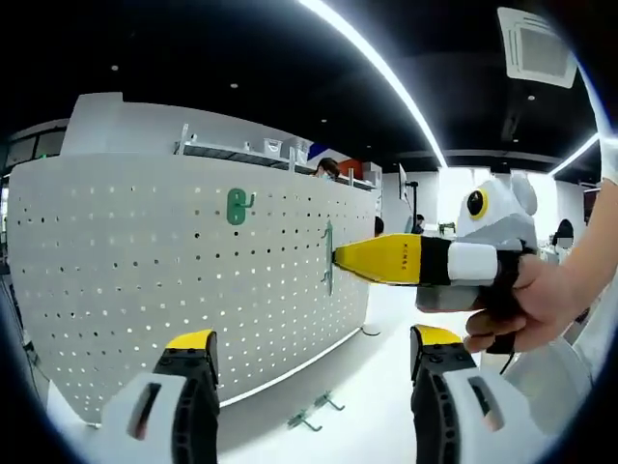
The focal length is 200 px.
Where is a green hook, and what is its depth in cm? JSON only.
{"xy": [237, 205], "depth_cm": 24.1}
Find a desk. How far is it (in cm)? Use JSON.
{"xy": [367, 406], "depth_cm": 24.7}
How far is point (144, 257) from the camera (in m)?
0.161
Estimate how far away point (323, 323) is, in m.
0.395
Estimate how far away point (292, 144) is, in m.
2.749
